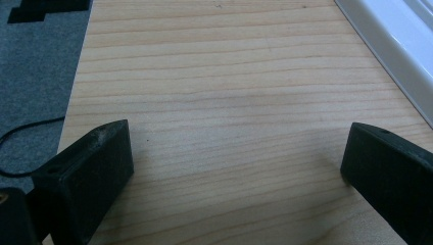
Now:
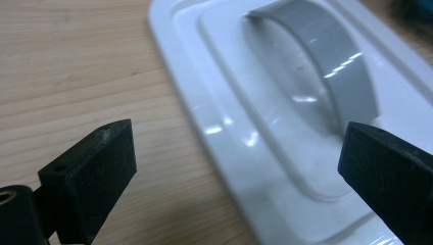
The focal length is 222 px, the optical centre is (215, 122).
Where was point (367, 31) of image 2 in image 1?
out of view
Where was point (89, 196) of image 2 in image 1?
on the gripper
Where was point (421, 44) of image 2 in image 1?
out of view
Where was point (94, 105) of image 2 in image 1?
[265, 32]
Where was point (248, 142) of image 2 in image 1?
out of view
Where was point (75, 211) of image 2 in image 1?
on the gripper
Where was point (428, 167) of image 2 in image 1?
on the gripper
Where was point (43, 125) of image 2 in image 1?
[210, 43]
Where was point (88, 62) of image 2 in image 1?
out of view
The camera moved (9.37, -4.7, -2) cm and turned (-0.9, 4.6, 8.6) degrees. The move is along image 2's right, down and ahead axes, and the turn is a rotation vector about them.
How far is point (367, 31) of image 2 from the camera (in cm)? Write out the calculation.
In image 1: out of view, so can't triangulate
Estimated depth ~ 18.0 cm
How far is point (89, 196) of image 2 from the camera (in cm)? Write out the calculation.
In image 1: it moves with the camera, so can't triangulate
Estimated depth ~ 6.3 cm
